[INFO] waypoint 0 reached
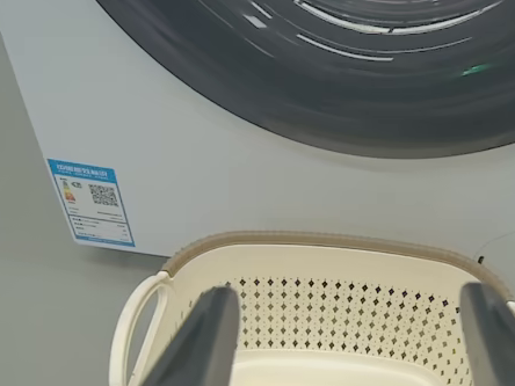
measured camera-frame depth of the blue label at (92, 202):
55 centimeters
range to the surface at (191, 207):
53 centimeters
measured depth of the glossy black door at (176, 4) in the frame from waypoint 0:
37 centimeters
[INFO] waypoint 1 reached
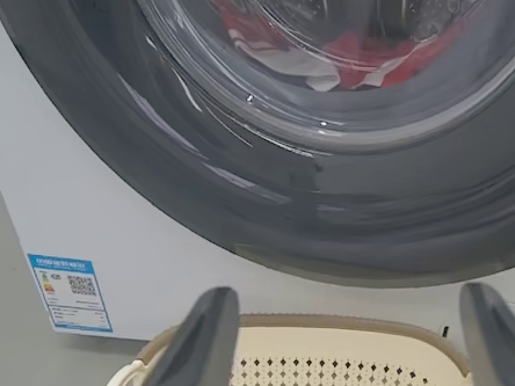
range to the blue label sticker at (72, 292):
57 centimeters
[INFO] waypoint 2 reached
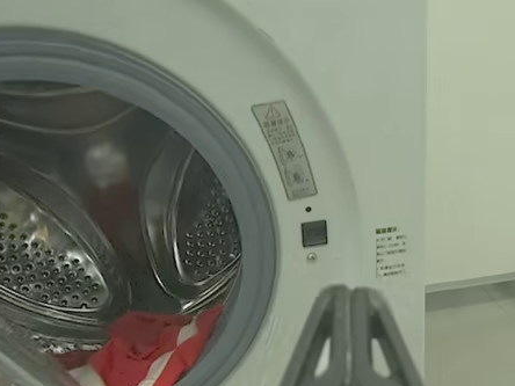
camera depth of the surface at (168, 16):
37 centimeters
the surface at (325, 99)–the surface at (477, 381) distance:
72 centimeters
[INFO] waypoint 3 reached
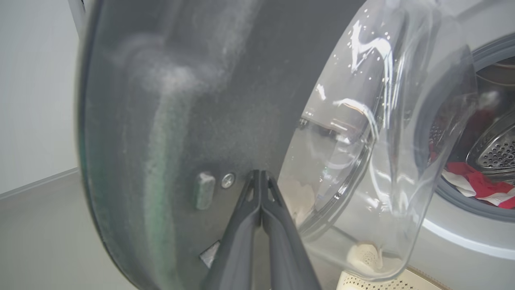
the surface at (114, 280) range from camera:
42 centimeters
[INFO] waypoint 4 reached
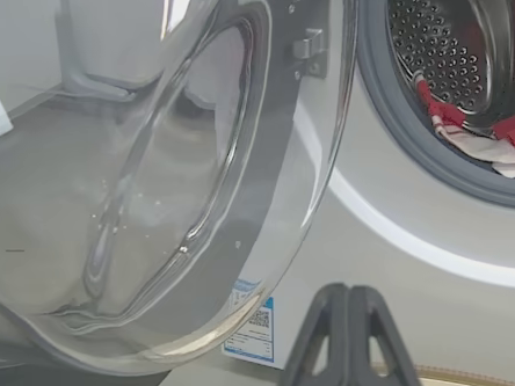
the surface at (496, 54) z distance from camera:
64 centimeters
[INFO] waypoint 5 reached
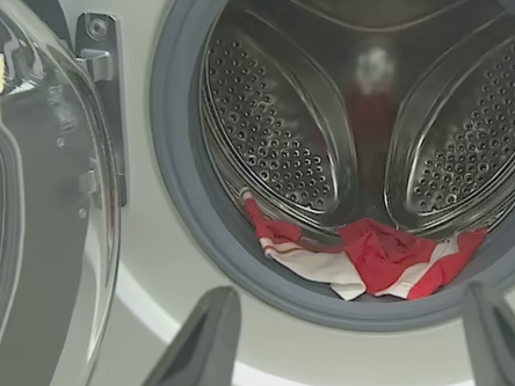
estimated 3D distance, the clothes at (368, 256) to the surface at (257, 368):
13 centimeters
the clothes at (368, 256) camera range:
48 centimeters
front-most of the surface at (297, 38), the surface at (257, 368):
The surface at (257, 368)
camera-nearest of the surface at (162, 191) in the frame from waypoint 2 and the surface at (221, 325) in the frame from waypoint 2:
The surface at (221, 325) in the frame from waypoint 2
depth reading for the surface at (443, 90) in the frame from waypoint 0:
35 centimeters
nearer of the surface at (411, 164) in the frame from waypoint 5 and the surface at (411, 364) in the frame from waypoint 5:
The surface at (411, 364) in the frame from waypoint 5
